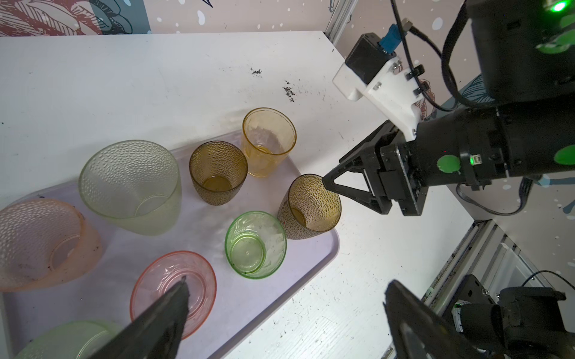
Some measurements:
> From fingertips to the lavender tray located at [326, 251], what's the distance?
a: 27.1 centimetres b: 39.8 centimetres
a
